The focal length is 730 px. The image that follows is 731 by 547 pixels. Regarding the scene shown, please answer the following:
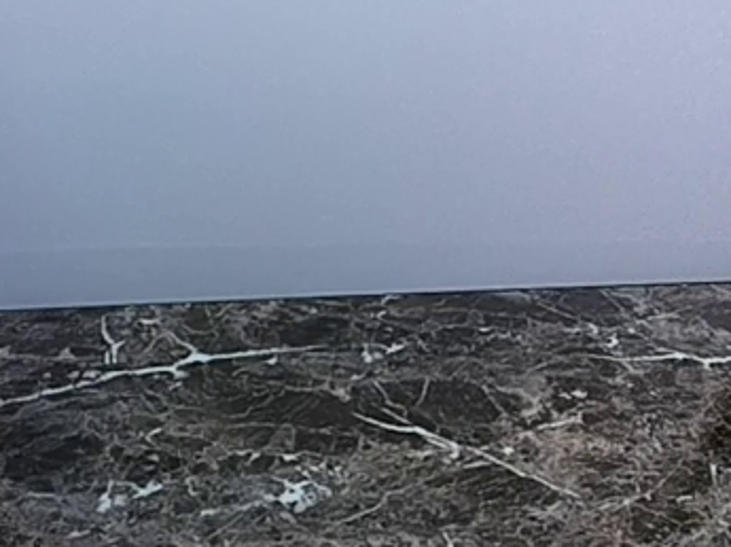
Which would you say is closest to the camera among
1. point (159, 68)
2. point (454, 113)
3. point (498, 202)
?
point (159, 68)

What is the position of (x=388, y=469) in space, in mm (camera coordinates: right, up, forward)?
(17, -129, 469)

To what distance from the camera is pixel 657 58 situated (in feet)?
2.28

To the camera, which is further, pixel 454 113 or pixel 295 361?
pixel 454 113

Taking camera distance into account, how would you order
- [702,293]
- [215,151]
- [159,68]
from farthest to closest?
1. [702,293]
2. [215,151]
3. [159,68]

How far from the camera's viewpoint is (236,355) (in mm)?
563

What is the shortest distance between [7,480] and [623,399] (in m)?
0.47

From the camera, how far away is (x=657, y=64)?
27.49 inches

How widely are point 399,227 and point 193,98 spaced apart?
0.23 m

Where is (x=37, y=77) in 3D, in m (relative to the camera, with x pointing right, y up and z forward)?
(-0.257, 0.161, 0.525)

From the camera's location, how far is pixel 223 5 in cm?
54.9

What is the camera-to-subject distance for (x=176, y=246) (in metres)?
0.63

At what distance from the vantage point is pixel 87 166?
1.879ft

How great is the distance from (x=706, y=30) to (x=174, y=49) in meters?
0.55

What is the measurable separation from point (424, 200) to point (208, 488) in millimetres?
361

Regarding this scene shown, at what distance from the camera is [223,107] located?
1.926 ft

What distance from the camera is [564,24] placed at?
646mm

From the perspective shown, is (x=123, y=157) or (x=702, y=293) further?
(x=702, y=293)

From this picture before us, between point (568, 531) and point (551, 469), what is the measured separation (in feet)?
0.19

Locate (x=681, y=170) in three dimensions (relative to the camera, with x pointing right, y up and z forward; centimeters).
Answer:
(35.9, 11.7, 76.9)

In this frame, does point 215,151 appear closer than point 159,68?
No

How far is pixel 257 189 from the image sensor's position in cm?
63.0

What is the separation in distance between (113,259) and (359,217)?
227 mm
